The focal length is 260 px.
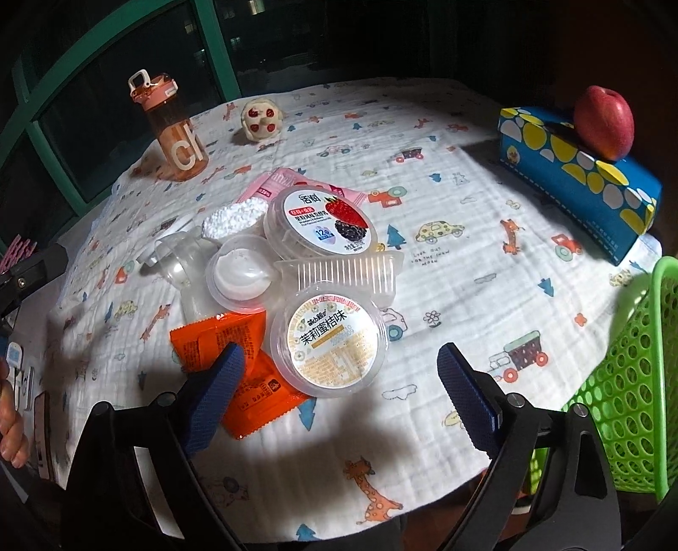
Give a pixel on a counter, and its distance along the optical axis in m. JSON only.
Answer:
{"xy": [466, 221], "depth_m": 0.236}

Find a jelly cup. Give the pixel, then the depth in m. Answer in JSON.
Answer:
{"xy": [331, 343], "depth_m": 0.154}

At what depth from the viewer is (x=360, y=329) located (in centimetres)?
15.0

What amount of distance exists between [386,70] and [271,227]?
2.226 feet

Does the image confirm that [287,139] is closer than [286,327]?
No

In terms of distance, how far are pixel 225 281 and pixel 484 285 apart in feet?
0.688

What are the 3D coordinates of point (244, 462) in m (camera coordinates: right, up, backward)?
(-0.066, -0.128, -0.134)

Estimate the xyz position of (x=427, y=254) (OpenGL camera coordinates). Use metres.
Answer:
(0.075, 0.017, -0.219)

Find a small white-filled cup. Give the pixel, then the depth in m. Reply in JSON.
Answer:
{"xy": [242, 276], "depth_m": 0.198}

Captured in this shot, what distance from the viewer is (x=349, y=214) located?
215 mm

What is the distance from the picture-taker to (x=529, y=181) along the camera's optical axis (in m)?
0.255

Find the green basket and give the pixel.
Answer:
[627, 382]

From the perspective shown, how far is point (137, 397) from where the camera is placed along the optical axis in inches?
6.70

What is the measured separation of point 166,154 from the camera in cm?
35.8

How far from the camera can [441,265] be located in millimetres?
211

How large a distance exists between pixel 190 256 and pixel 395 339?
0.242 m

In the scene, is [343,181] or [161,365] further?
[343,181]

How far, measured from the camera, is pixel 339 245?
0.181 metres

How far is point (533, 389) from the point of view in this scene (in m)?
0.130

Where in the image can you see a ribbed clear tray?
[343, 274]

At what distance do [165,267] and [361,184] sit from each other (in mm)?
257

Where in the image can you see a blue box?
(572, 178)

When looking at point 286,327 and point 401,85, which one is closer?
point 286,327
